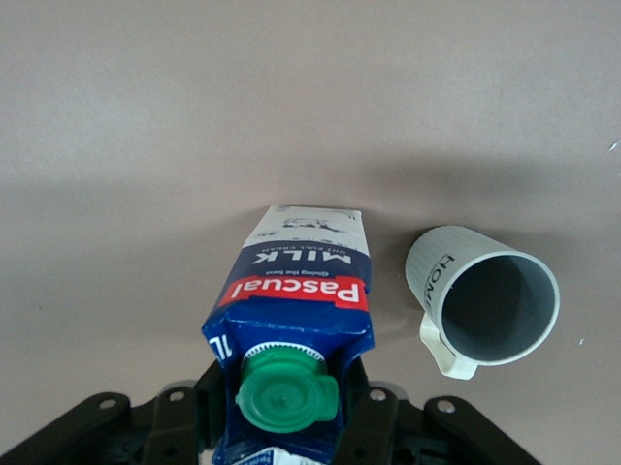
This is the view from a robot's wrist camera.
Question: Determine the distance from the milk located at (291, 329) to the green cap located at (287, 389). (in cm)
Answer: 2.0

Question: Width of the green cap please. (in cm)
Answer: 3.4

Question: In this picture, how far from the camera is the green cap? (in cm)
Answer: 12.7

